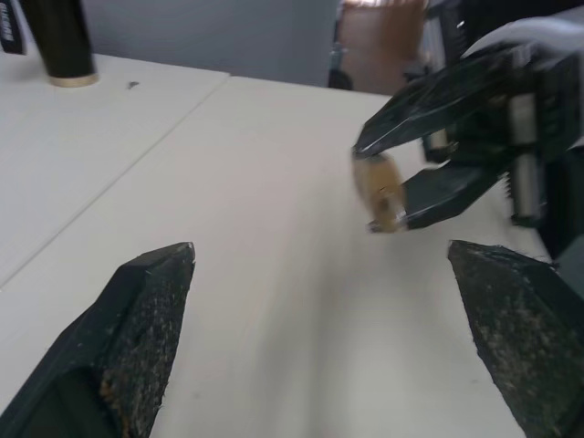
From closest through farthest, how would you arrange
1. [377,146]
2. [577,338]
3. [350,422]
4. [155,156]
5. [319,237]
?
[577,338], [377,146], [350,422], [319,237], [155,156]

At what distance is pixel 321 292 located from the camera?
0.788ft

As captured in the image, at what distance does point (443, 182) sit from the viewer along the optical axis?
0.137m

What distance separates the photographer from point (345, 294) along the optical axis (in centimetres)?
23.9

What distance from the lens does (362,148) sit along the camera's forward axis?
0.112 m

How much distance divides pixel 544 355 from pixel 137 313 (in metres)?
0.075

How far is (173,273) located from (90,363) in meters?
0.032

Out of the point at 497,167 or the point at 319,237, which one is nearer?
the point at 497,167

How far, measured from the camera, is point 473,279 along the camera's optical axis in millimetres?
89

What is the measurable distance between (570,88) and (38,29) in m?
0.540

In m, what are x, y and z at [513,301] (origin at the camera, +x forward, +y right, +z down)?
(0.073, 0.045, 0.016)

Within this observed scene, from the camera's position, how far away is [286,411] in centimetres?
18.1

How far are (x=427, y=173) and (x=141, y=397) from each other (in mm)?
126

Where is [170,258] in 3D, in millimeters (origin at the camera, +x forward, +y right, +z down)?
(85, -29, 9)

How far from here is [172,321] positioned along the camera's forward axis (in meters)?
0.083

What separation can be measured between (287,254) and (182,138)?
0.697 ft

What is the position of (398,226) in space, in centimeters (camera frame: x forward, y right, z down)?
(11.6, 3.4, 0.2)

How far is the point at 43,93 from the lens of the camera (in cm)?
47.2

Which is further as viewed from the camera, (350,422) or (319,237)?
(319,237)

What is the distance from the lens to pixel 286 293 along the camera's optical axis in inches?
9.38

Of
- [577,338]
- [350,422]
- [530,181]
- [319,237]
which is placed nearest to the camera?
[577,338]

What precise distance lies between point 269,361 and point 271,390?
0.63 inches

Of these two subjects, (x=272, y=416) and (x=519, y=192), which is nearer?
(x=519, y=192)
